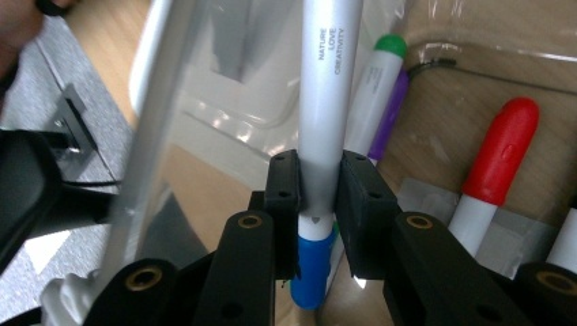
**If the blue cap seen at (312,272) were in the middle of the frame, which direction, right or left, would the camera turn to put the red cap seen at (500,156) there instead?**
right

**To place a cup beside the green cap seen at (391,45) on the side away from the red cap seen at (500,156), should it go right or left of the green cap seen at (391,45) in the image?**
left

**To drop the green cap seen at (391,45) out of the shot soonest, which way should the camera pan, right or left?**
left

